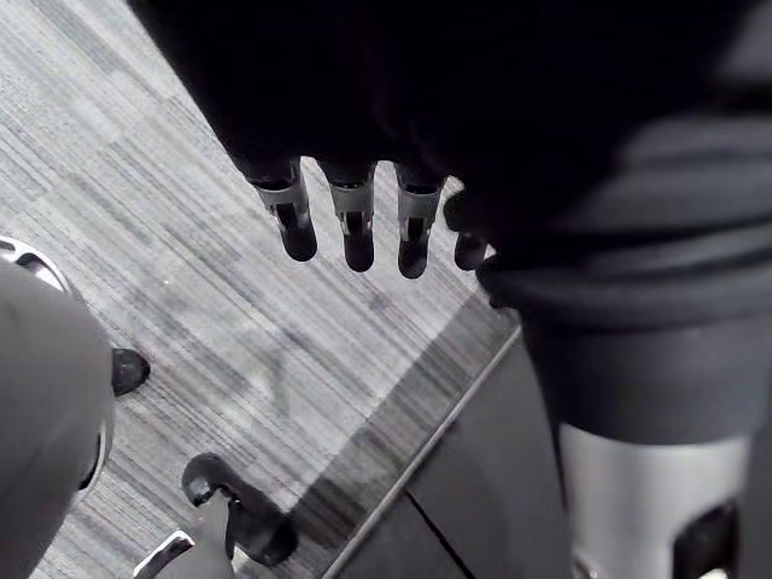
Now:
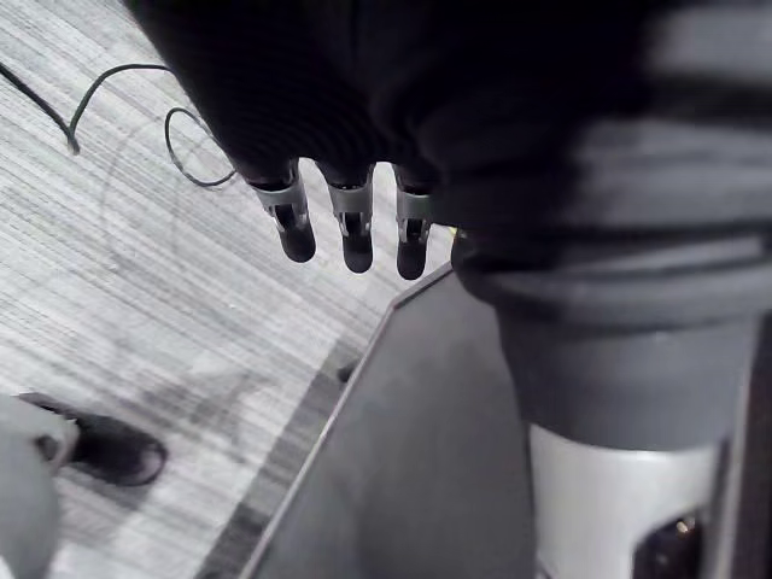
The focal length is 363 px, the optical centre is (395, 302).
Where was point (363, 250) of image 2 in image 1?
on the gripper
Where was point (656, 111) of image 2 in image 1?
on the gripper
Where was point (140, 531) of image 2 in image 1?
[314, 384]
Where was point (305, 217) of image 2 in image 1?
on the gripper
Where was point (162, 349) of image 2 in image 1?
hidden
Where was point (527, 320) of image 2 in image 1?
on the gripper
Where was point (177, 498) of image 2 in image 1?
[344, 369]
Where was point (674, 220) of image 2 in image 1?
on the gripper
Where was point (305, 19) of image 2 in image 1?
on the gripper
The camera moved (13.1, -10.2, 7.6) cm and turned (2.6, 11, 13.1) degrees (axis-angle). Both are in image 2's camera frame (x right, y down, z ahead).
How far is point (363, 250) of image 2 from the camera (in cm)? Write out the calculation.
In image 1: it moves with the camera, so can't triangulate
Estimated depth ≈ 18.6 cm
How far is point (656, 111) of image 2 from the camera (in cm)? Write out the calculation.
In image 1: it moves with the camera, so can't triangulate
Estimated depth ≈ 4.5 cm
